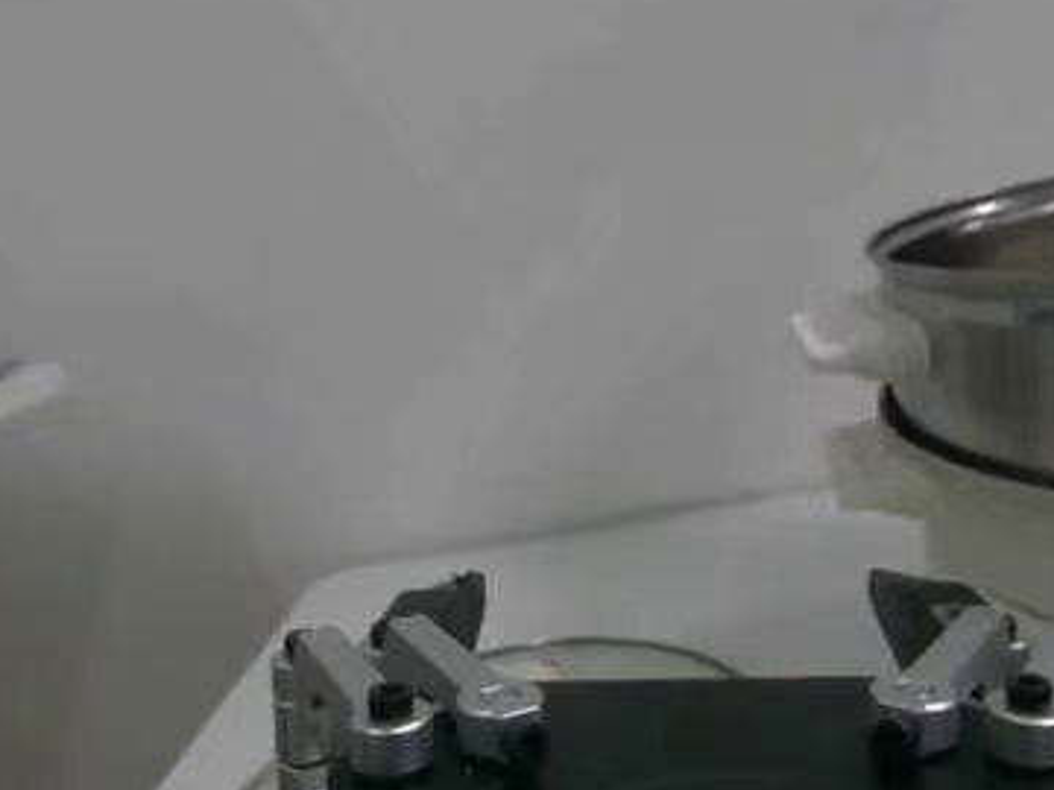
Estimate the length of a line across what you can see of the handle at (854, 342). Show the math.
Physical size ≈ 4.7 cm
Endpoints: (803, 353), (923, 329)
Size in pixels = √((923 − 803)² + (353 − 329)²) = 122 px
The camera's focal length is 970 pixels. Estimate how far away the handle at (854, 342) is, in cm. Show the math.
Depth = focal length × physical size / size in pixels = 970 × 4.7 / 122 = 37.4 cm
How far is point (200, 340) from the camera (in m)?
0.73
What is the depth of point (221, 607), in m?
0.78
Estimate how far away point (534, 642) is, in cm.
58.8
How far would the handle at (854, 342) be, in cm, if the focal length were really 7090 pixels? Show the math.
Depth = focal length × physical size / size in pixels = 7090 × 4.7 / 122 = 273.1 cm
